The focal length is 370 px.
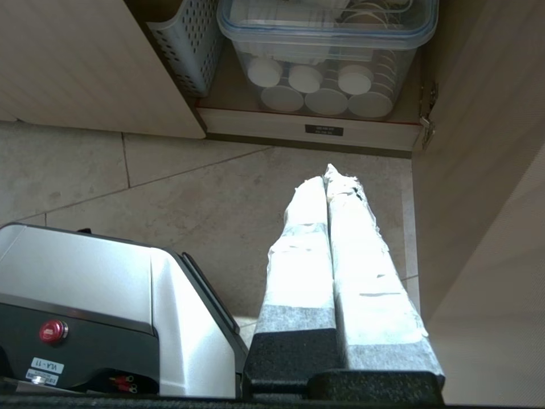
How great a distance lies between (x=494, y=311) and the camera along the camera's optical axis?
0.32 metres

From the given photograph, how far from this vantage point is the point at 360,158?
0.76 meters

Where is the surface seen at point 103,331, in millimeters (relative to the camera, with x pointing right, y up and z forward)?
(-209, -158, 466)

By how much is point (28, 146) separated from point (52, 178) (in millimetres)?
113

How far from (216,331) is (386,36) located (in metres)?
0.44

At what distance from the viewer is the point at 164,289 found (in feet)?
1.51

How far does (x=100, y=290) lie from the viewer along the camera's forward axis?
469 mm

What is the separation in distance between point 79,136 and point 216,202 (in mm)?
371

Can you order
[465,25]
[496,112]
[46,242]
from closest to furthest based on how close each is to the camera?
[496,112], [465,25], [46,242]

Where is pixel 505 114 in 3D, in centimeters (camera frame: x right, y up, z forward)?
(20.3, 7.8, 30.3)

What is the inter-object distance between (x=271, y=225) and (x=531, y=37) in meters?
0.54

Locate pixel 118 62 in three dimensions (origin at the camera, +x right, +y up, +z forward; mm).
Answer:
(-228, 211, 557)

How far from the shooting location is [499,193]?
312mm

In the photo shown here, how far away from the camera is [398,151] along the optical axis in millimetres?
742

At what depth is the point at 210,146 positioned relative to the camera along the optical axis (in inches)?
32.16

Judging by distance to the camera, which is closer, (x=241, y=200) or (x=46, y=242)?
(x=46, y=242)

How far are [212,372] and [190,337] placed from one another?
0.05 metres

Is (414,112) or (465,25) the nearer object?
(465,25)

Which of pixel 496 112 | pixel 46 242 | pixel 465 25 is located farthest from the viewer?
pixel 46 242

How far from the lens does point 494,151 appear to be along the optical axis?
324 mm

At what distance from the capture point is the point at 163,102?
0.65 metres

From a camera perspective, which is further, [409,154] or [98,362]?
[409,154]

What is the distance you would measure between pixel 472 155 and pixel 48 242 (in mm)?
534
